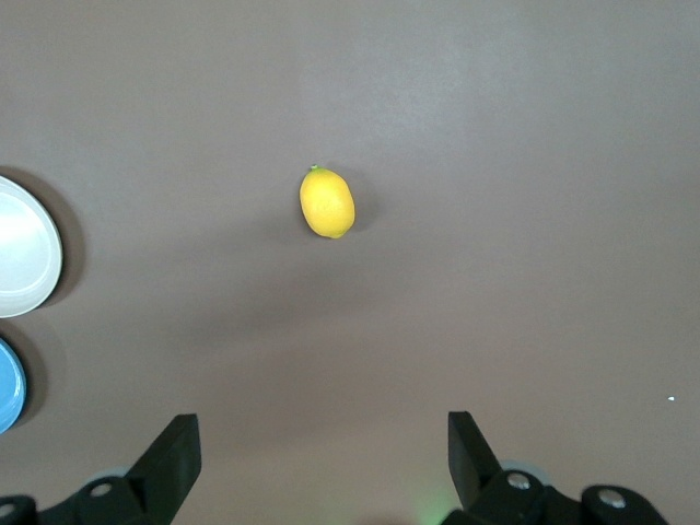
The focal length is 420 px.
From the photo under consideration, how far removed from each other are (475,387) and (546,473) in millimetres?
193

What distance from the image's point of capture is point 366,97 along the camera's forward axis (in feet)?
1.71

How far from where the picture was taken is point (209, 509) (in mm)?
679

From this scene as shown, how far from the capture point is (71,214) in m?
0.56

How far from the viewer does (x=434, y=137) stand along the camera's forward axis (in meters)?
0.53

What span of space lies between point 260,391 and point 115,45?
1.613 feet

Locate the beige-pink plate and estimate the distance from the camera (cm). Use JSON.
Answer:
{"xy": [22, 247], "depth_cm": 55.7}

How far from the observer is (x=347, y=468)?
0.66m

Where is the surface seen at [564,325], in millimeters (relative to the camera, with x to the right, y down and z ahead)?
(298, 86, 592)

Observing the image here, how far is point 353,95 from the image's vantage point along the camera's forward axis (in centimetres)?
52.0

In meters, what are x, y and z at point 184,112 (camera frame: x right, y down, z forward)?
(-0.211, -0.191, 0.527)

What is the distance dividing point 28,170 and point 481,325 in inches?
25.21

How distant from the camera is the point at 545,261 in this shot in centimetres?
56.9

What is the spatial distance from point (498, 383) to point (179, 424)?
56.2 cm

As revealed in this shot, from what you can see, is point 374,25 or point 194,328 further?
point 194,328

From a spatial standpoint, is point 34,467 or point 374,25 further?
point 34,467

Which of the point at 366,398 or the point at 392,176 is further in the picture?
the point at 366,398

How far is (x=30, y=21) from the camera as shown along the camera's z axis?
0.50 metres
